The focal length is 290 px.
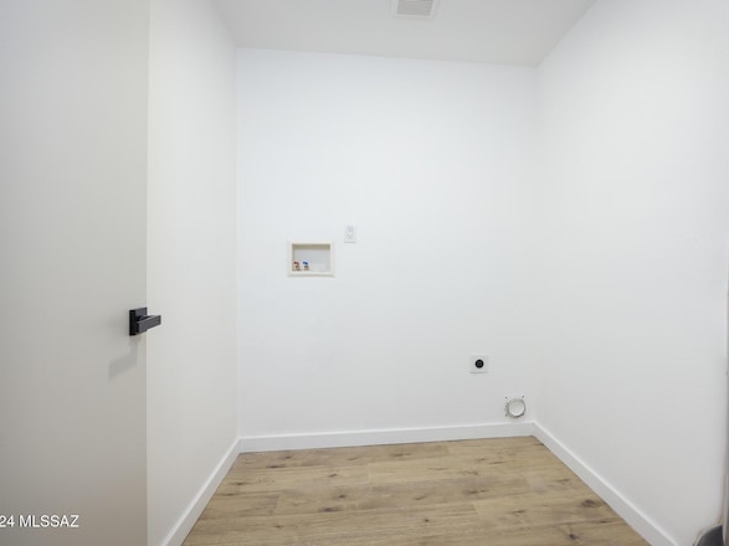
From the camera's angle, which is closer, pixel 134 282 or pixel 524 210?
pixel 134 282

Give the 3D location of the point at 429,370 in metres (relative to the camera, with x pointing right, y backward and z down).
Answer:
(0.42, -1.89, 0.64)

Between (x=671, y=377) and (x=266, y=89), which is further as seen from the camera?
(x=266, y=89)

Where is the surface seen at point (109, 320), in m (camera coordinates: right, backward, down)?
(-0.68, -0.78, 0.13)

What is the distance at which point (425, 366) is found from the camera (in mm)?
1890

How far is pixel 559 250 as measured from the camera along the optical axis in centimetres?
174

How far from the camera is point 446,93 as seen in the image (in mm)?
1880

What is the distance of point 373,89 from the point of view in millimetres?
1835

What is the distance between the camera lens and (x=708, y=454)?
999 mm

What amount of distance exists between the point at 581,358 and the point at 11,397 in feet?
6.91

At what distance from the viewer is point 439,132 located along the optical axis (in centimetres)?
188

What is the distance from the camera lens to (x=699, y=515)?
40.1 inches

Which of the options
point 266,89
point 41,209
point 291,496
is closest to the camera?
point 41,209

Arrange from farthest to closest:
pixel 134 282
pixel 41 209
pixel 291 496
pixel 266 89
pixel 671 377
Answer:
pixel 266 89, pixel 291 496, pixel 671 377, pixel 134 282, pixel 41 209

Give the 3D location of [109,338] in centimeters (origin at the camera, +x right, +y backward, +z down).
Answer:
(-68, -78, 17)

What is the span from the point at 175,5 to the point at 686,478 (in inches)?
105

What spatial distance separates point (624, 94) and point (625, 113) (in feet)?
0.29

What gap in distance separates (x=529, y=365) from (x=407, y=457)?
3.30ft

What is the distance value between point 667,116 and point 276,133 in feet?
6.12

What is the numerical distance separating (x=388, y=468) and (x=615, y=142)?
2027mm

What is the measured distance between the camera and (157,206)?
3.48 feet

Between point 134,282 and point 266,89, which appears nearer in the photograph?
point 134,282

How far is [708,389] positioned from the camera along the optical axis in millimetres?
999
